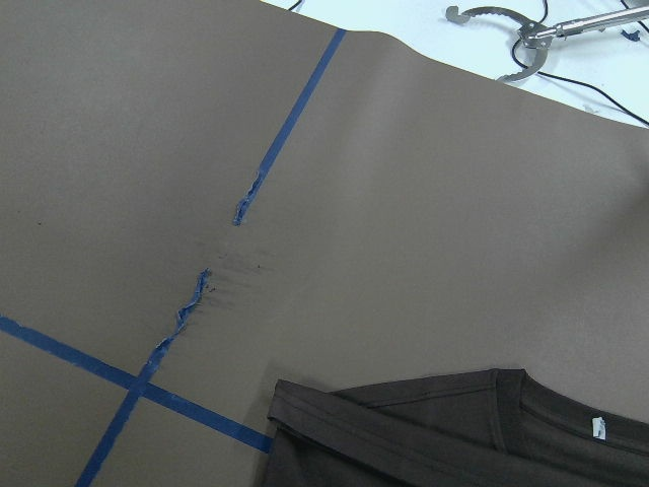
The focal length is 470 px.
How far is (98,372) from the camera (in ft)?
1.125

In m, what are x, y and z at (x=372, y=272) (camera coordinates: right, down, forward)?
(0.039, 0.021, 0.388)

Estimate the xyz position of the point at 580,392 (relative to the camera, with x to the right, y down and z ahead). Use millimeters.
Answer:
(193, 110, 356)

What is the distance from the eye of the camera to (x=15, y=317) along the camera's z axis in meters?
0.356

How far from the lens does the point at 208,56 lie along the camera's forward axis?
47.9 cm

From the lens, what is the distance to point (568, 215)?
0.422 meters

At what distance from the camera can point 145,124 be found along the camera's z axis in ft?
1.440

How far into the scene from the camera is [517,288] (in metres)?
0.389

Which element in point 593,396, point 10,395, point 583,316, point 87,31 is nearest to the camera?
point 10,395

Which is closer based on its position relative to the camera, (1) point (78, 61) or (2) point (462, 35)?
(1) point (78, 61)

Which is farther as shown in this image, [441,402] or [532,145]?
[532,145]

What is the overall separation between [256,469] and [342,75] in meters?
0.366

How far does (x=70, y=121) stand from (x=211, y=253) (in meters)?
0.193

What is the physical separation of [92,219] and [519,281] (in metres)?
0.360

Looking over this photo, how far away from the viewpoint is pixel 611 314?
0.384 m

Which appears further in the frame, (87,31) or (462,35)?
(462,35)

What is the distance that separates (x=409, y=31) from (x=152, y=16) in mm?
344

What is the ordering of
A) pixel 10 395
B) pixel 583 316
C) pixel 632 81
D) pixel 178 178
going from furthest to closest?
1. pixel 632 81
2. pixel 178 178
3. pixel 583 316
4. pixel 10 395

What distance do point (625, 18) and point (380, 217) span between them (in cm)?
51.9

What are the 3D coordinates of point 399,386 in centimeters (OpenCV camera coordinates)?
(5.5, 10.4, 35.0)

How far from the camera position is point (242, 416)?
0.336 metres

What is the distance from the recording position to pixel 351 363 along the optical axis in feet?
1.168

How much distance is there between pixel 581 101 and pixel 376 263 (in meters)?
0.425
